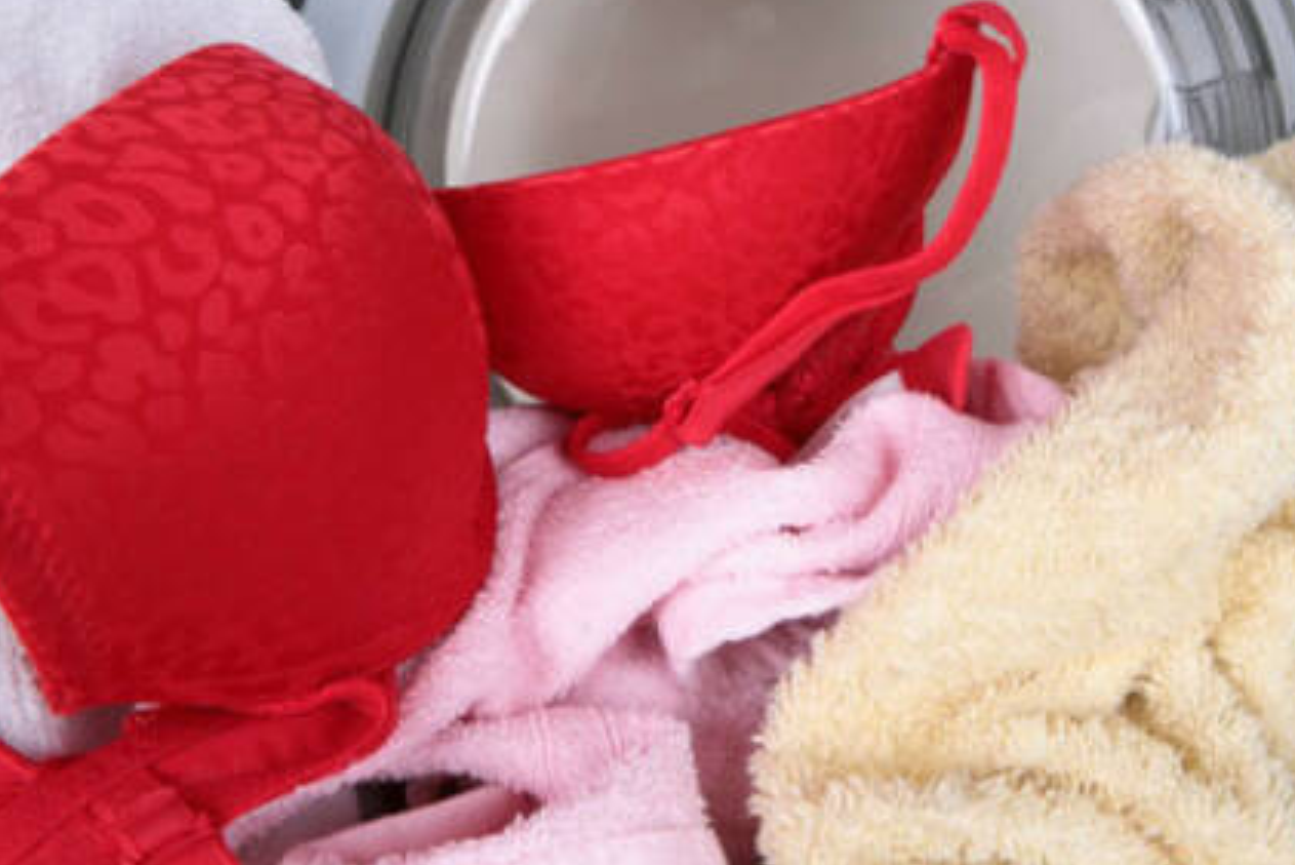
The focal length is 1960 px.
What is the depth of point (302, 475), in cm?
42.4
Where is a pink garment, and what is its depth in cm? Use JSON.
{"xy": [622, 684], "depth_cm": 52.8}
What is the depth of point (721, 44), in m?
0.774
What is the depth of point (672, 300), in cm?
51.6
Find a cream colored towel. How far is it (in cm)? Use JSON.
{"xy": [1124, 669], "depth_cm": 49.2}
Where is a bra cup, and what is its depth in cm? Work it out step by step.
Position in the image: (192, 392)
Edge pixels: (23, 161), (389, 663)
Size in the image = sqrt((389 - 23)^2 + (663 - 161)^2) = 621 px
Actual size: about 13.2 cm
Depth = focal length * actual size / size in the image = 1960 * 13.2 / 621 = 41.7 cm
